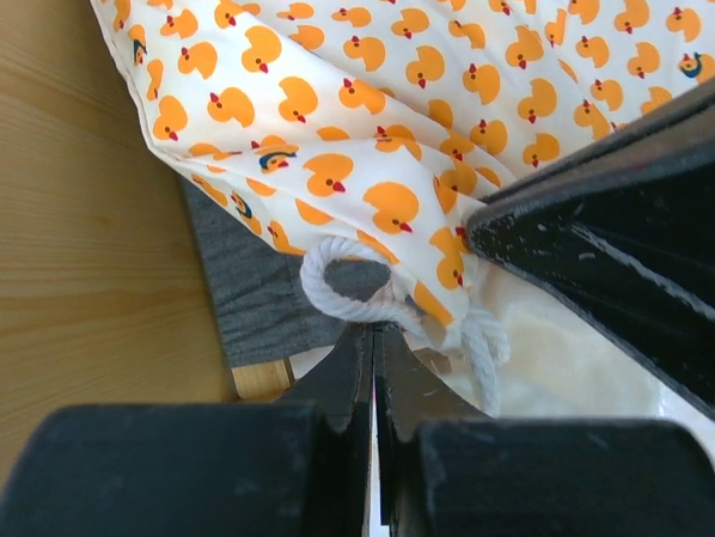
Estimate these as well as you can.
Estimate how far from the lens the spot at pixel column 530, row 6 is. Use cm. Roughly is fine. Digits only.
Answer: 20
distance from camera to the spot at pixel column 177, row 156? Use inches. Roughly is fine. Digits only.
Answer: 7
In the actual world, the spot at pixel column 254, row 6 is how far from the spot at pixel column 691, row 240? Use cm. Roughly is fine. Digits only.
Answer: 19
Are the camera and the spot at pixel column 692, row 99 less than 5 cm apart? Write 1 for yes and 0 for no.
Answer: 0
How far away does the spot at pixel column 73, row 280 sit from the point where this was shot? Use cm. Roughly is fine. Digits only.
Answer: 18
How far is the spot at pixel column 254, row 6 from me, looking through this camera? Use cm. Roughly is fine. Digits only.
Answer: 20
